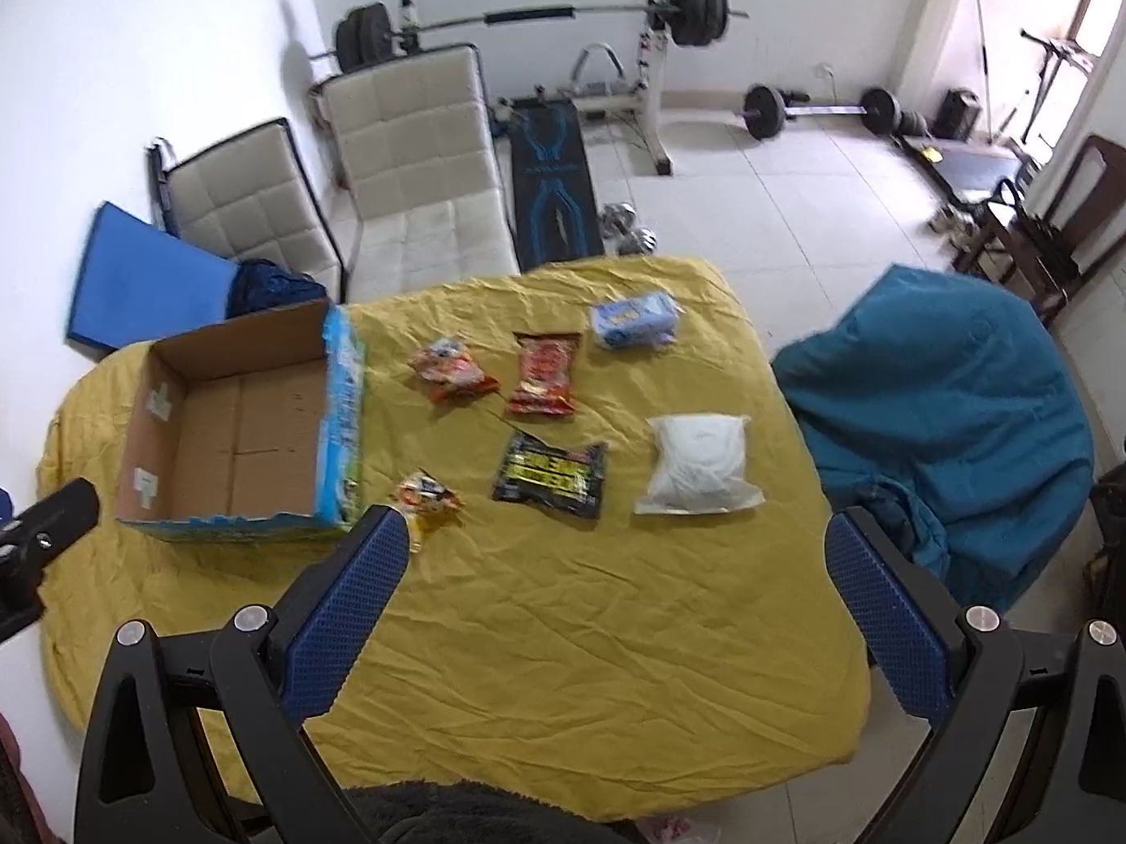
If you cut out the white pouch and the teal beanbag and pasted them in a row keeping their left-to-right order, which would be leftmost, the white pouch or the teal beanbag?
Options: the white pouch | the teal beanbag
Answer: the white pouch
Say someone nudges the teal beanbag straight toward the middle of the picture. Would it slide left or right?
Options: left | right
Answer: left
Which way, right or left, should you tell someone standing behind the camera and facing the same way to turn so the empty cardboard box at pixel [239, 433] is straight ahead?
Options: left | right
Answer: left
